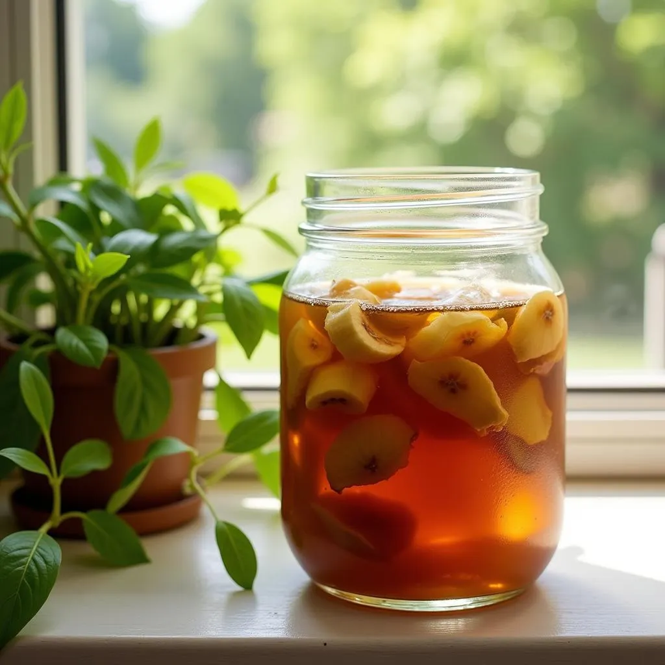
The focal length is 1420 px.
Query: Pick the farther one: the glass mason jar at (423, 387) or the terracotta saucer at (131, 517).
Result: terracotta saucer
Query: Please report the distance between the lens and the point at (464, 565). Give it in millimeters. Number only.
Result: 514
Query: What distance separates the banana peel slice at (459, 391) from the camera in millimeters? Number only.
Result: 499
Query: From the camera's point of view, which is nearer: the point at (607, 431) or the jar rim at (423, 204)?
Result: jar rim at (423, 204)
Query: What depth would a depth sensor at the camera report for the plant stem at (54, 479) in millimeters? Number only.
Result: 562
Query: distance camera the jar base at (422, 604)
Give it in millimeters. Number only.
Result: 523
